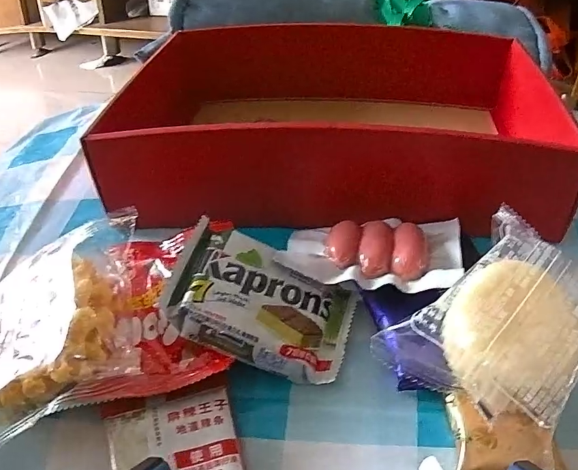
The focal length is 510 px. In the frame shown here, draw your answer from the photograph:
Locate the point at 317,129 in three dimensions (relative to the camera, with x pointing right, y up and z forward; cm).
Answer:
(1.4, 5.5, 25.8)

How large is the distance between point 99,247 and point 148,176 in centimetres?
5.8

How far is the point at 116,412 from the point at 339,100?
313mm

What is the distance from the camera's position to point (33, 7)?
1.350 metres

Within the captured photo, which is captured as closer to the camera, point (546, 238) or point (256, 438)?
point (256, 438)

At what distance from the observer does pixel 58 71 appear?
1328 mm

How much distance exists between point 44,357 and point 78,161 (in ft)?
0.750

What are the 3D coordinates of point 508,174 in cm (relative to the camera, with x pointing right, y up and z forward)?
(11.7, 3.7, 25.8)

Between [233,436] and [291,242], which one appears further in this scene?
[291,242]

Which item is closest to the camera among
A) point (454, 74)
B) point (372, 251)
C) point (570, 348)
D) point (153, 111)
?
point (570, 348)

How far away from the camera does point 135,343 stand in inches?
8.85

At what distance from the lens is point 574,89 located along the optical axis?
2.622 ft

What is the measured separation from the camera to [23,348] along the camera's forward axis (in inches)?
8.13

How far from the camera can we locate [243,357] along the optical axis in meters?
0.215

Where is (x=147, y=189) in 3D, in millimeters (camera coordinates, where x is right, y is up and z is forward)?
(-84, 29, 295)

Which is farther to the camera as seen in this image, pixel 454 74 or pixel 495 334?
pixel 454 74

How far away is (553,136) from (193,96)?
0.291 m

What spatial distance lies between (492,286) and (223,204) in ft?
0.539

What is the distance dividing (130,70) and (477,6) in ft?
3.218

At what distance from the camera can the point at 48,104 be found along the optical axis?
116.5 cm

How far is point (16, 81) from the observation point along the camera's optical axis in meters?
1.341

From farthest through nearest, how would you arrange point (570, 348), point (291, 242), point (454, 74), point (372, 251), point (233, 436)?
point (454, 74) > point (291, 242) > point (372, 251) > point (233, 436) > point (570, 348)

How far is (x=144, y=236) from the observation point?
311 millimetres
